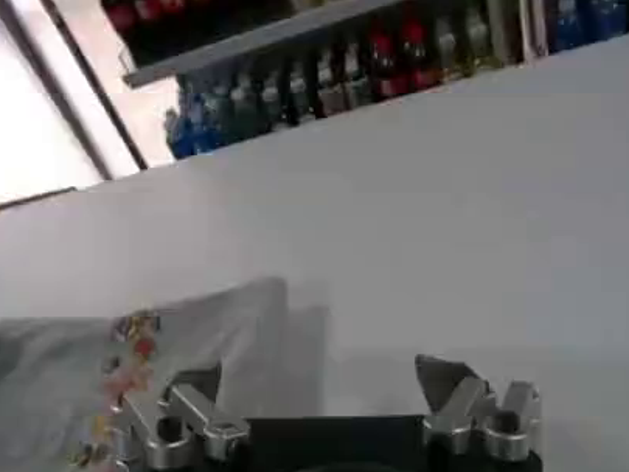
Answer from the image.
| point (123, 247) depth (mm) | 448 |
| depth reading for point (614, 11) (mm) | 1098 |
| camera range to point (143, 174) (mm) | 561 |
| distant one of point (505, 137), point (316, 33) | point (316, 33) |
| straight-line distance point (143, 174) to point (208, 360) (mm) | 323 |
